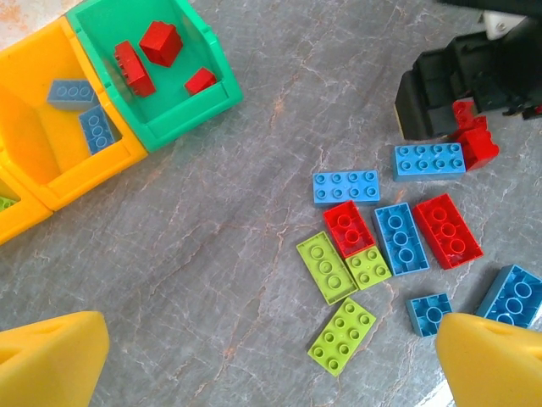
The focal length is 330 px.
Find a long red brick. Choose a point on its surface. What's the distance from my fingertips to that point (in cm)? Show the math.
Where the fingertips would meet: pixel (271, 327), depth ≈ 9.4 cm
Long red brick: pixel (447, 231), depth ≈ 30.8 cm
Forward = object depth − fingertip depth = 30.8 − 9.4 = 21.4 cm
Right of the fingertips ≈ 16.7 cm
Down from the fingertips ≈ -1.0 cm
Total distance = √(forward² + right² + down²) = √(21.4² + 16.7² + (-1.0)²) = 27.2 cm
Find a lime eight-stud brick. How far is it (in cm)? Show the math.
Pixel: (343, 335)
Edges: (321, 366), (362, 308)
Apparent size = √((362 − 321)² + (366 − 308)²) = 71 px
Physical size ≈ 6.4 cm
Distance from the camera = focal length × physical size / apparent size = 330 × 6.4 / 71 = 29.7 cm
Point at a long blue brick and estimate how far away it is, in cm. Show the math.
Pixel: (402, 237)
Edges: (391, 206), (410, 272)
Apparent size = √((410 − 391)² + (272 − 206)²) = 69 px
Physical size ≈ 6.4 cm
Distance from the camera = focal length × physical size / apparent size = 330 × 6.4 / 69 = 30.6 cm
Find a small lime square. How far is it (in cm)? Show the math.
Pixel: (369, 267)
Edges: (352, 275), (384, 260)
Apparent size = √((384 − 352)² + (275 − 260)²) = 35 px
Physical size ≈ 3.2 cm
Distance from the camera = focal length × physical size / apparent size = 330 × 3.2 / 35 = 30.2 cm
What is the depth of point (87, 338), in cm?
8.4
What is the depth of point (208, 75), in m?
0.373
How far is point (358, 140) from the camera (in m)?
0.364
